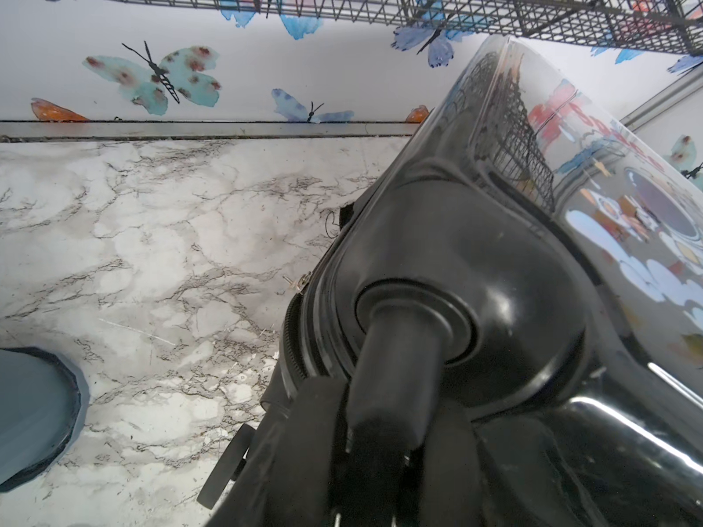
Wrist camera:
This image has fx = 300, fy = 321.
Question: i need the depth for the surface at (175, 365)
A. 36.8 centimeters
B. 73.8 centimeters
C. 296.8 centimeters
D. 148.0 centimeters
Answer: A

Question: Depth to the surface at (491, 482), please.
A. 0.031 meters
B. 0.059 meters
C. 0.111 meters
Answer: B

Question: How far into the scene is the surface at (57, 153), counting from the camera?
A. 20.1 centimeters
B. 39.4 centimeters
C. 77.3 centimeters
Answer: B

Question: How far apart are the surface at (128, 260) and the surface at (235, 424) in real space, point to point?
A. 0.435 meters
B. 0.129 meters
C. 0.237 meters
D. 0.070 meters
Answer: C

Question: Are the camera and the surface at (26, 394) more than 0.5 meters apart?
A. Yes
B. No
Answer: B

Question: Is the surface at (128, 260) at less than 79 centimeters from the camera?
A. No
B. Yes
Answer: B

